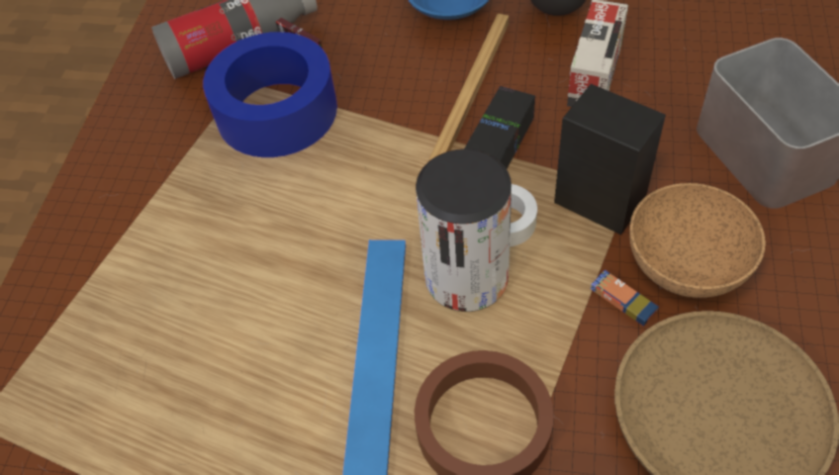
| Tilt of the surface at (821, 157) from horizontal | 90° |
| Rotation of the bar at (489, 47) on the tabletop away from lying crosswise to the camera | 70° |
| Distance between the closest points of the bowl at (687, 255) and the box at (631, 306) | 1.3 cm |
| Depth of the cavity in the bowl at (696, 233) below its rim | 3.3 cm |
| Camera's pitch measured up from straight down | 36° |
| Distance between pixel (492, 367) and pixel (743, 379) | 18.1 cm |
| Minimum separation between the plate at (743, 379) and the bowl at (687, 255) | 1.1 cm |
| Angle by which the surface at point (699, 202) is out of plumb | 24° |
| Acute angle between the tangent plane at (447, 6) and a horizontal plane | 0° |
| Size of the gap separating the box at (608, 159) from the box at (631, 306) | 4.2 cm |
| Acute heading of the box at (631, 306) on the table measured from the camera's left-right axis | 44° |
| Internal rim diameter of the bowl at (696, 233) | 9.5 cm |
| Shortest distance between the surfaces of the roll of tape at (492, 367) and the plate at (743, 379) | 4.4 cm |
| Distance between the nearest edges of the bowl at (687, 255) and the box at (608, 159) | 0.6 cm |
